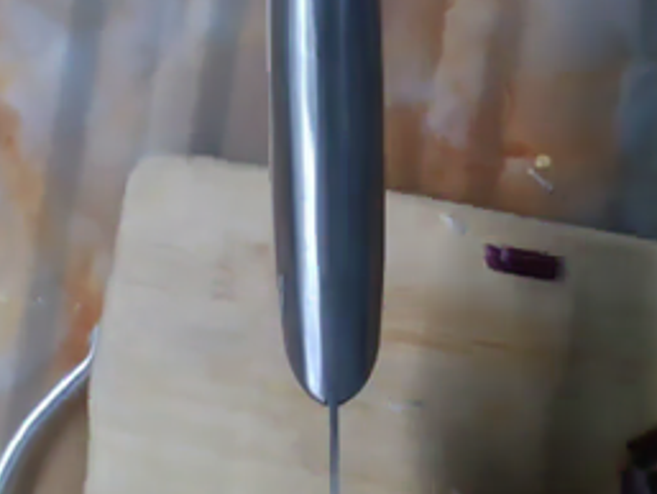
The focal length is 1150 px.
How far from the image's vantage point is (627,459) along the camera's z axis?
29.9 cm

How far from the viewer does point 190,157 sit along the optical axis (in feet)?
1.03

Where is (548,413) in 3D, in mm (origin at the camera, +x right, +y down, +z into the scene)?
(58, 44, 302)

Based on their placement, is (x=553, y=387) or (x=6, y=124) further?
(x=6, y=124)

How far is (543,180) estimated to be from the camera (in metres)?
0.32

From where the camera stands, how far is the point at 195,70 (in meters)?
0.33

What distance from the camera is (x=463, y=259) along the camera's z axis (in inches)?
12.00

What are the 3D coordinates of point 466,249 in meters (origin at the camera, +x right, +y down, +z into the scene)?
(0.037, 0.001, 0.305)

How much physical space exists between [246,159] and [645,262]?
0.374 feet

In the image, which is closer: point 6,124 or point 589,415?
point 589,415

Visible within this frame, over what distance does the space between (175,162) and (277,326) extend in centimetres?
5.2

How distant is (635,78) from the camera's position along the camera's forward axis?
0.32 metres

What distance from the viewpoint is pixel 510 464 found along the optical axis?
30.2 centimetres

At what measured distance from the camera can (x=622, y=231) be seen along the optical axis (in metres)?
0.32

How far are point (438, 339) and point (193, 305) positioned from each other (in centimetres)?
6.7

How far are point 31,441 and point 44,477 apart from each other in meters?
0.01

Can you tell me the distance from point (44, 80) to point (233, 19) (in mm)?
57

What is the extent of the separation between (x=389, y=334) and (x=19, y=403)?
0.11 m

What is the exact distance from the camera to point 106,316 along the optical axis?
0.31m

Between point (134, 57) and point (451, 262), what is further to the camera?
point (134, 57)

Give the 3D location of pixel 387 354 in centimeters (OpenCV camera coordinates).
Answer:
(1.6, 2.9, 30.6)
